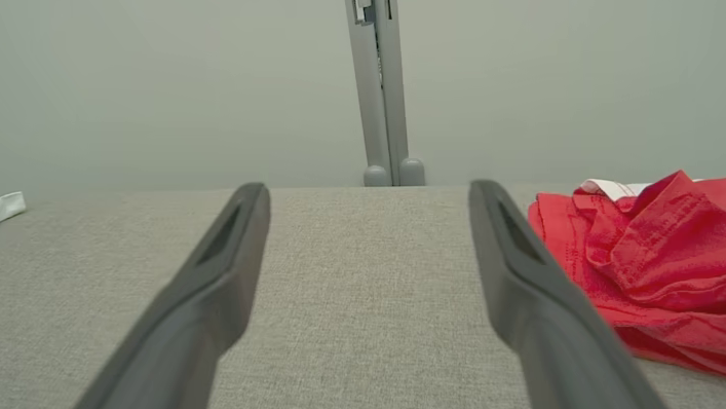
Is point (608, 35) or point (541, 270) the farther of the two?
point (608, 35)

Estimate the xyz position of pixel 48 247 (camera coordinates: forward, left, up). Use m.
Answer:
(0.451, 0.281, -0.039)

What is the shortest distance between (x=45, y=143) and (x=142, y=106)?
209 mm

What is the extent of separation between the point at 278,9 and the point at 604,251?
21.94 inches

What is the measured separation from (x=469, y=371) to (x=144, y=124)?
27.58 inches

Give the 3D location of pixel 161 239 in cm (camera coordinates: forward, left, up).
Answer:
(43.7, 17.2, -3.1)

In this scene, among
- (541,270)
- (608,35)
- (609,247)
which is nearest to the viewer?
(541,270)

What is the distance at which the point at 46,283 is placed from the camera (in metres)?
0.400

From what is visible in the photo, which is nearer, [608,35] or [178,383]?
[178,383]

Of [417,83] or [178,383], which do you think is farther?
[417,83]

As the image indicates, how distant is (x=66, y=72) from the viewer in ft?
2.553

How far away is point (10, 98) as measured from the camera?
81.5cm

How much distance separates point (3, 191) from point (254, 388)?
0.878m

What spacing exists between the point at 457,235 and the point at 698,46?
0.500 meters

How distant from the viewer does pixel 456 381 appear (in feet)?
0.917

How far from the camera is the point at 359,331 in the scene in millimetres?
316

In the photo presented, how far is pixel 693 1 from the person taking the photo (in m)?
0.620

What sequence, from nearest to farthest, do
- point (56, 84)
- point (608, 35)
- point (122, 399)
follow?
point (122, 399) → point (608, 35) → point (56, 84)

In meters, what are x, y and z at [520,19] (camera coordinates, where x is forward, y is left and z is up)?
(0.660, -0.210, 0.246)

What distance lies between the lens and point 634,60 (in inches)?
26.27

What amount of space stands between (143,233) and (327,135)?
37.6 cm

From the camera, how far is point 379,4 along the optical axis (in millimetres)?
676

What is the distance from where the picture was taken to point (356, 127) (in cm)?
76.3
